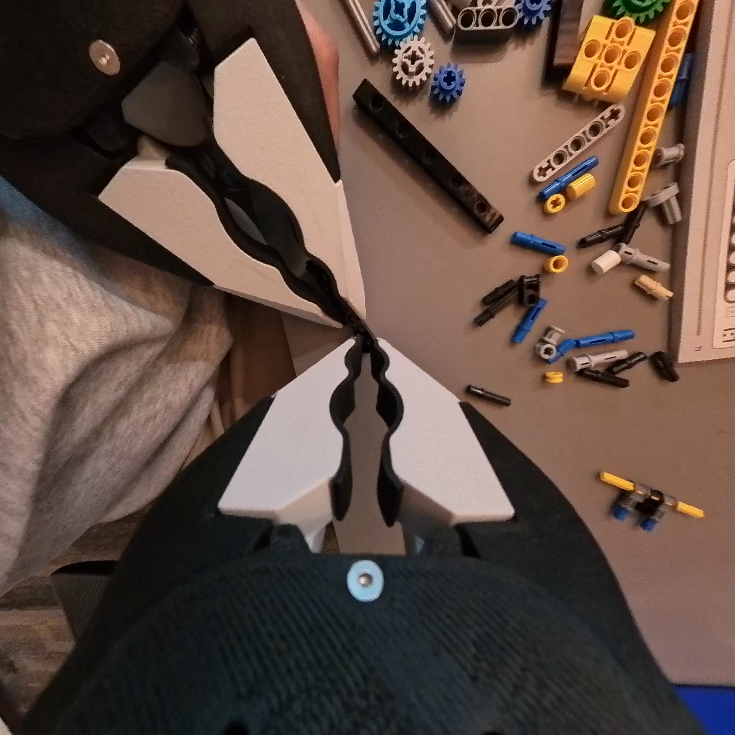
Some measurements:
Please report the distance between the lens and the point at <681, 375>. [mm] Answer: Roughly 154 millimeters.
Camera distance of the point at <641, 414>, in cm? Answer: Roughly 16.2 centimeters.
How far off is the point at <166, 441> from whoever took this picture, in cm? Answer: Roughly 21.2 centimeters.
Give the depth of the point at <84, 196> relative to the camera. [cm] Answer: Roughly 9.3 centimeters.
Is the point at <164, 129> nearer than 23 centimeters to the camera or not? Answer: Yes.
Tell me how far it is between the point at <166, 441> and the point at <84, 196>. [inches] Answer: Roughly 6.5 inches.
